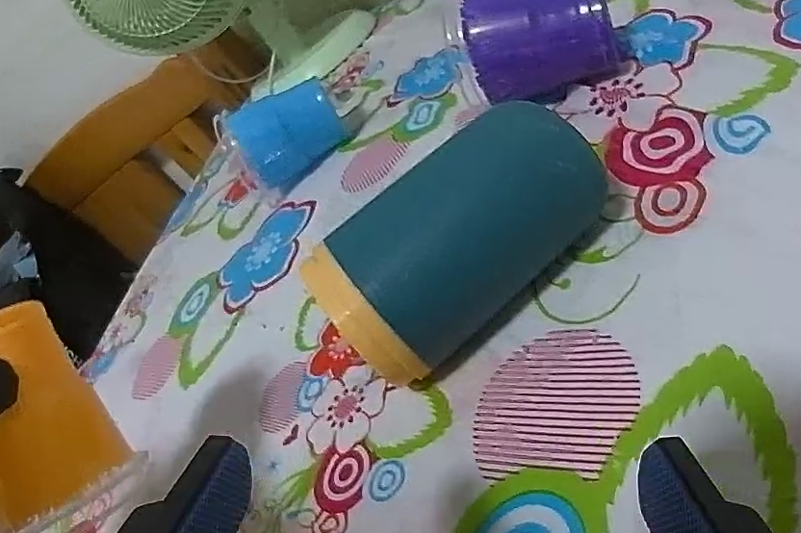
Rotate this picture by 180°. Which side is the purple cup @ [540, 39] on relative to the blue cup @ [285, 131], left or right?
left
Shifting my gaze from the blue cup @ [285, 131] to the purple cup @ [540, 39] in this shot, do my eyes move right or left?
right
